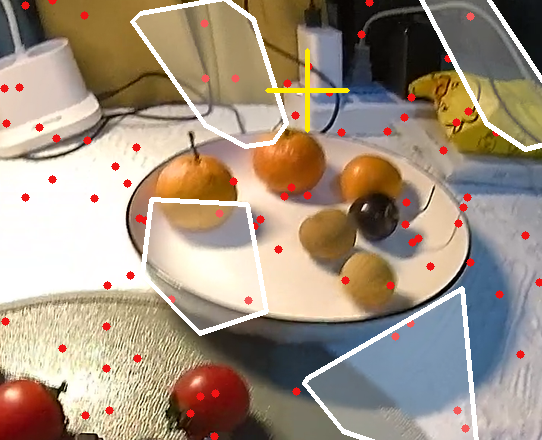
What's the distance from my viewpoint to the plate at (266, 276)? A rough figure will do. About 23 centimeters.
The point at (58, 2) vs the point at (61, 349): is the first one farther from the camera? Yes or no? Yes.
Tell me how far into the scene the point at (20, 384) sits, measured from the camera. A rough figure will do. About 14 centimeters.
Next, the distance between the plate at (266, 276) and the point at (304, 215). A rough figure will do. About 6 centimeters.
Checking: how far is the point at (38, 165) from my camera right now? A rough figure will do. About 35 centimeters.
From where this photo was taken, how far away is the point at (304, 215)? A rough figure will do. About 27 centimeters.
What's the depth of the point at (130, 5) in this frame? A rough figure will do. About 38 centimeters.
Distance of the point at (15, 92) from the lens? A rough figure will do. About 37 centimeters.
